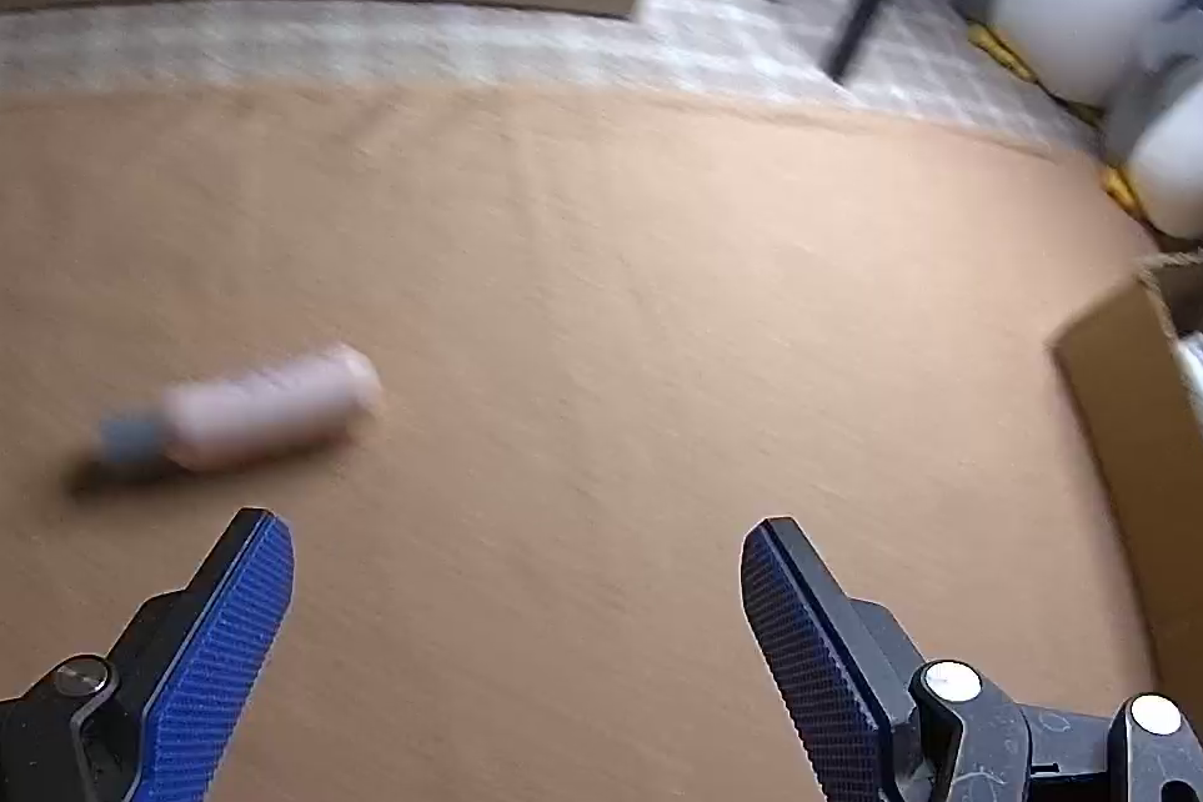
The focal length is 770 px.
Query: Say someone nudges the cardboard box at x=1121, y=361 straight toward the middle of the picture. Would it slide left or right?
Result: Left.
Query: Want the small pink bottle at x=287, y=407 closer to the image centre? Push it from which side, right or left?
Result: Left.
